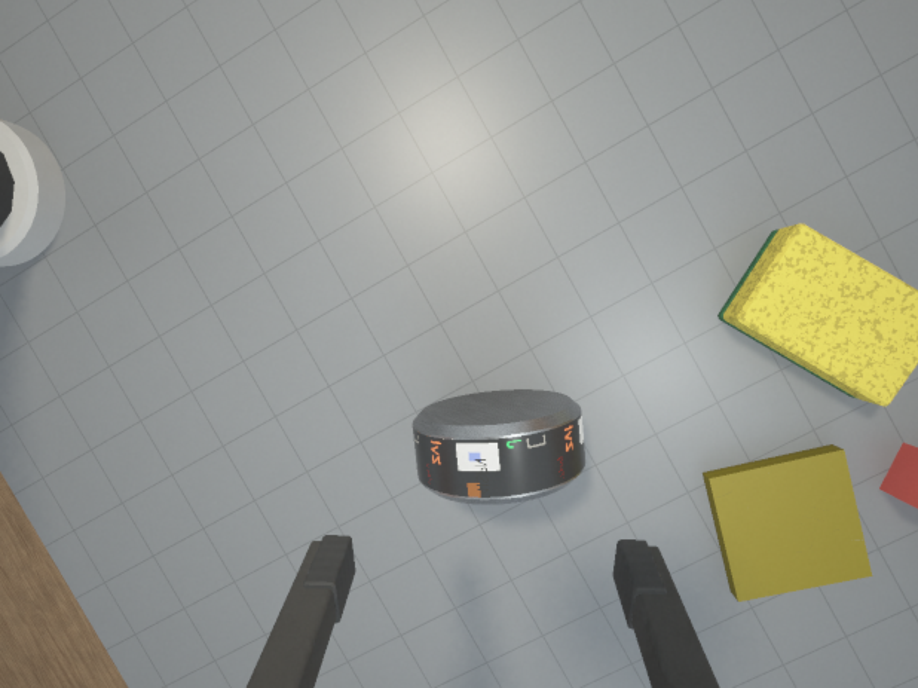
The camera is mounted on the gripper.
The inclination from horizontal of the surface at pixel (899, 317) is 0°.
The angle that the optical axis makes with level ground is 82°.
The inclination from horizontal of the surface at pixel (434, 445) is 40°.
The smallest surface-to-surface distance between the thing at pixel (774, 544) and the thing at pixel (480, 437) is 8.2 centimetres.
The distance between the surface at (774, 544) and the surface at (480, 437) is 19.6 centimetres.
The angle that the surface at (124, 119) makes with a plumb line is 90°.
